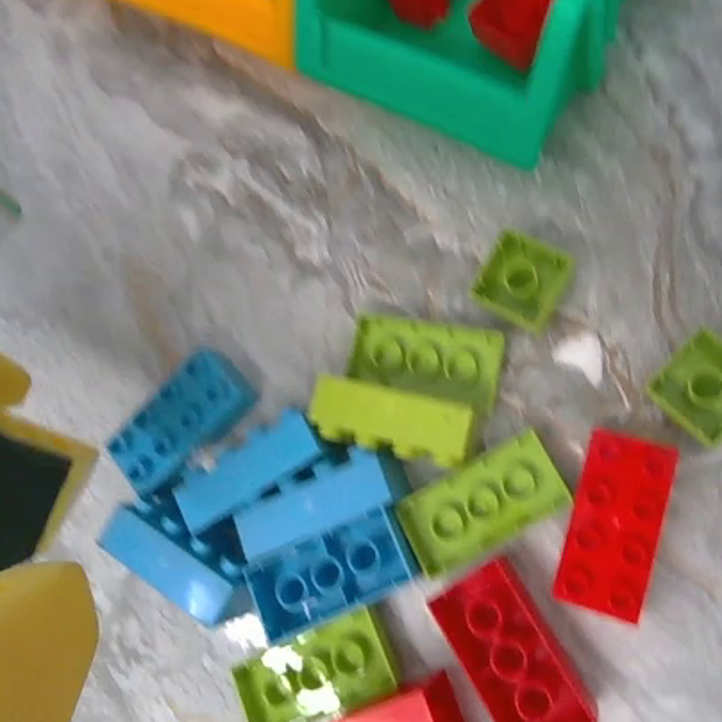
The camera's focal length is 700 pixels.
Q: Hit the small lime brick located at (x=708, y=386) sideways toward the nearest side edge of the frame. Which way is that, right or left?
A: Right.
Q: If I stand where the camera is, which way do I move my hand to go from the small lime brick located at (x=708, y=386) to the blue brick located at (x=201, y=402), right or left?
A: Left.
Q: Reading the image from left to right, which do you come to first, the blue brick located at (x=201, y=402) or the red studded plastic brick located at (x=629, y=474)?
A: The blue brick.
